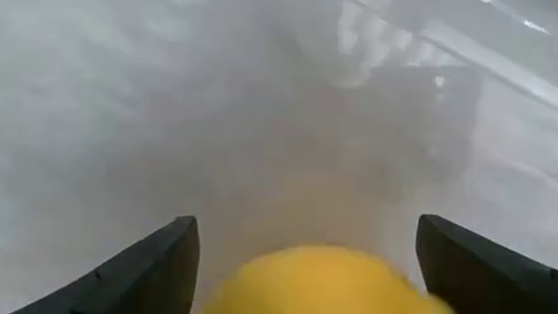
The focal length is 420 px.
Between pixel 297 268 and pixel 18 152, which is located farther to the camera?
pixel 18 152

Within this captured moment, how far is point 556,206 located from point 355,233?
0.065 meters

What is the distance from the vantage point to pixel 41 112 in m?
0.119

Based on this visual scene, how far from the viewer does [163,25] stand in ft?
0.367

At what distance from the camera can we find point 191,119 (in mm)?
121

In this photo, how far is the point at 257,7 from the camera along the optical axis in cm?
11.1

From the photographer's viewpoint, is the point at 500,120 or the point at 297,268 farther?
the point at 500,120

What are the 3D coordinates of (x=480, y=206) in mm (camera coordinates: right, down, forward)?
(64, 16, 133)

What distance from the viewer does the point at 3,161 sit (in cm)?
12.3

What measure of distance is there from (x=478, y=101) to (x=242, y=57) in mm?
69

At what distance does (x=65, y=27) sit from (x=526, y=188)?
14.4 cm

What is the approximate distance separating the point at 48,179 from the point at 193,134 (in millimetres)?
48

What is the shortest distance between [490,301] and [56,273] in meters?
0.129

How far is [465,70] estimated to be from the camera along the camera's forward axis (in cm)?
11.9

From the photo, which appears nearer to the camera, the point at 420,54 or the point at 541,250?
the point at 420,54

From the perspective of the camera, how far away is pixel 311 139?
0.407 ft

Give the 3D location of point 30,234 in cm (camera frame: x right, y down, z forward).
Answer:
(-8.1, 2.5, 13.1)

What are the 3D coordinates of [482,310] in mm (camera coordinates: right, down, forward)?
(38, 29, 79)

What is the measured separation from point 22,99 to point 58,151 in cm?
1.7

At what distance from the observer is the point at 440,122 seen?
0.124 metres

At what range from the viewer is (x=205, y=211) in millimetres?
131
